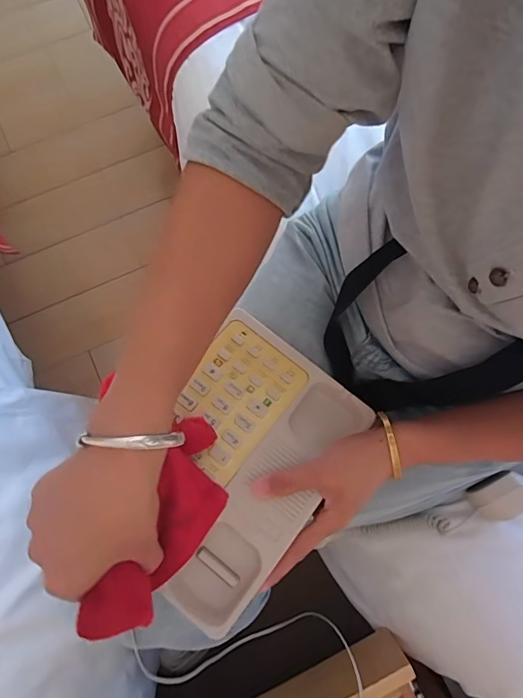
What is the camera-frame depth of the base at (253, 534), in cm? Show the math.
Edges: (310, 361), (161, 593)
True size across the line of sight ≈ 23.5 cm
Size in pixels = √((310 - 161)² + (593 - 361)²) = 276 px
Focal length ≈ 420 px
Distance from the camera = focal length × true size / size in pixels = 420 × 23.5 / 276 = 35.8 cm
